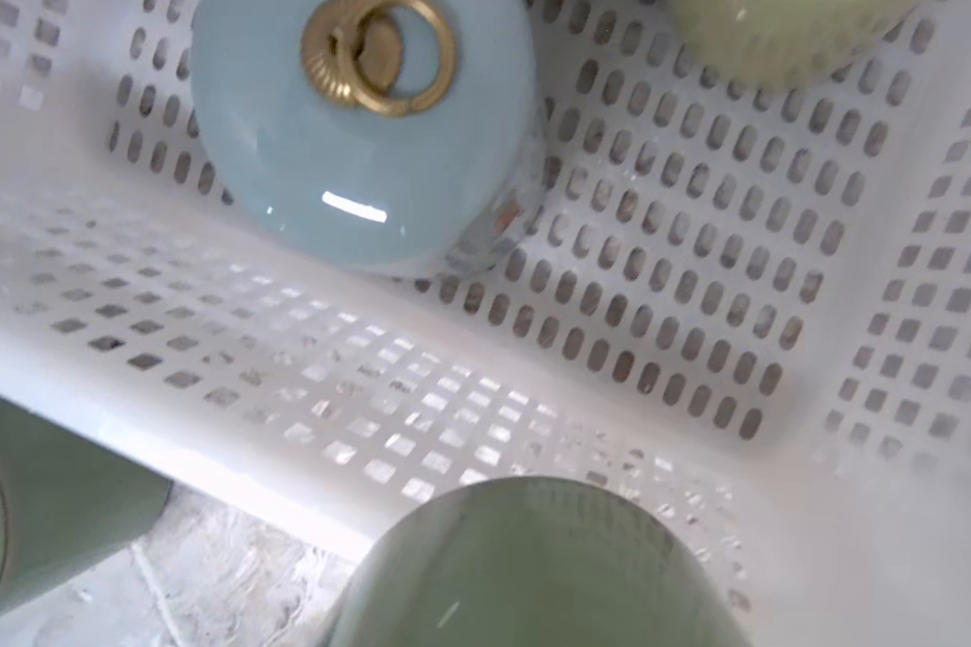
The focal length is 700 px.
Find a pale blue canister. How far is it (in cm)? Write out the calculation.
Position in the image: (365, 38)
Edges: (193, 91), (535, 64)
Apparent size = √((535 - 193)² + (91 - 64)²) = 343 px
True size ≈ 7.7 cm
Depth = focal length · true size / apparent size = 700 · 7.7 / 343 = 15.7 cm
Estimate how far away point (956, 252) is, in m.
0.196
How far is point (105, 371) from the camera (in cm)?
15.6
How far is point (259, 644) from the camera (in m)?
0.275
